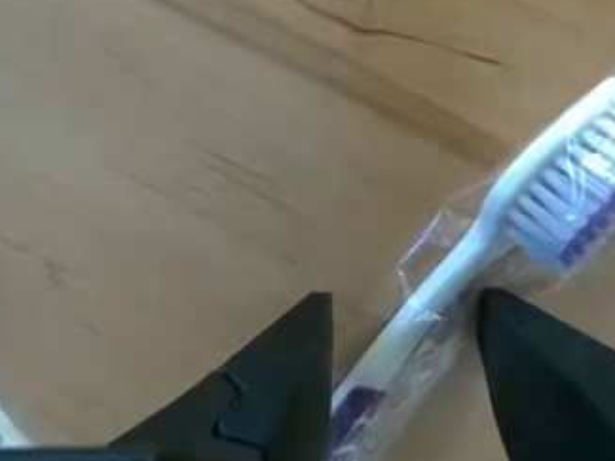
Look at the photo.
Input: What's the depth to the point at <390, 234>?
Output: approximately 104 mm
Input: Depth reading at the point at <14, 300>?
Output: approximately 117 mm
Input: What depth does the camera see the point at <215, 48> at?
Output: approximately 101 mm
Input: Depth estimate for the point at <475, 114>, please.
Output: approximately 98 mm
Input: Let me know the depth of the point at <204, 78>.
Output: approximately 103 mm
